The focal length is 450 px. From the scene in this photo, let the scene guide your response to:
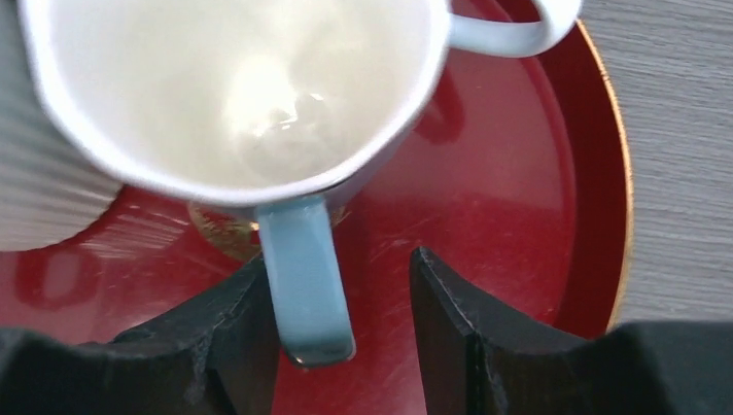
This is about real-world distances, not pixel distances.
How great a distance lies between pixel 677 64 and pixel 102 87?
255 millimetres

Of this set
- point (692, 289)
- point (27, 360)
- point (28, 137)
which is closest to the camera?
point (27, 360)

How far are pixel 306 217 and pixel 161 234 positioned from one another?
0.12 m

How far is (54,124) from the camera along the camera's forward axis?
12.7cm

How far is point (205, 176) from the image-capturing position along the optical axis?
9.7 centimetres

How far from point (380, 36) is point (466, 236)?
121mm

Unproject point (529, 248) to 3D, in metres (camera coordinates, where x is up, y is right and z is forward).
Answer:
(-0.019, 0.074, 0.203)

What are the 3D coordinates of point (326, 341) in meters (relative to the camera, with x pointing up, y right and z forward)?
(-0.029, -0.009, 0.097)

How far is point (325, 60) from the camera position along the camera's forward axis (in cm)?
10.9

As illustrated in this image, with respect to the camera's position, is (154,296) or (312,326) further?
(154,296)

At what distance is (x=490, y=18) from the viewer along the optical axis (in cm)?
21.5

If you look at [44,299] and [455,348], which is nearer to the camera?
[455,348]

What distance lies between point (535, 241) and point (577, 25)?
0.10 meters

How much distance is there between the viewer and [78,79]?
0.08m

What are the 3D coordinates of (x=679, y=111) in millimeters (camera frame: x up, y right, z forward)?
(47, 155, 220)

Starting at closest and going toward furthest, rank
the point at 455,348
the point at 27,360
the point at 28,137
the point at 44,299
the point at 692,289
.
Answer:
the point at 27,360 < the point at 455,348 < the point at 28,137 < the point at 44,299 < the point at 692,289

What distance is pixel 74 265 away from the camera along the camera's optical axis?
7.20 inches

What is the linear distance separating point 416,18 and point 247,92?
44mm

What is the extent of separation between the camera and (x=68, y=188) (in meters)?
0.15

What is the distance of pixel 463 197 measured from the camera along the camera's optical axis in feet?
0.67

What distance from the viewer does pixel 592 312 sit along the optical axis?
0.18 metres

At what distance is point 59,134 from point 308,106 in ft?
0.26

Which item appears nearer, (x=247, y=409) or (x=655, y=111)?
(x=247, y=409)
